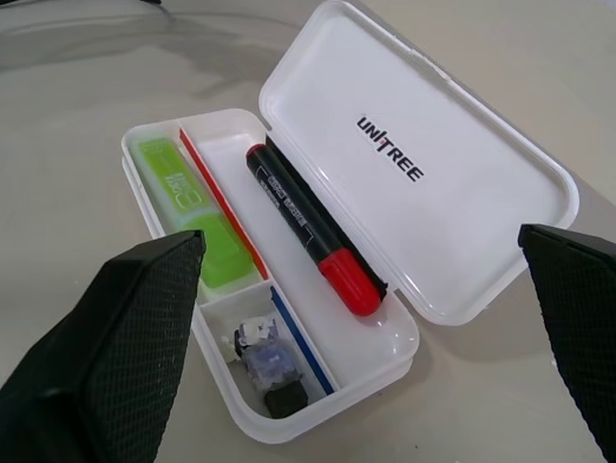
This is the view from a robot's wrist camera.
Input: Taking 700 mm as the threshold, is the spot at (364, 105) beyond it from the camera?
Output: no
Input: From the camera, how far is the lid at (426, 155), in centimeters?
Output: 24.8 cm
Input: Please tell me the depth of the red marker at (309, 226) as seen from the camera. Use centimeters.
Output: 25.0 cm
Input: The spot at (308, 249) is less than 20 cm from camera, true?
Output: no
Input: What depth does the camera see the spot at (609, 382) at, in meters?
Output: 0.070 m
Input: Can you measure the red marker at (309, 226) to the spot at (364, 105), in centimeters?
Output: 8.5 cm
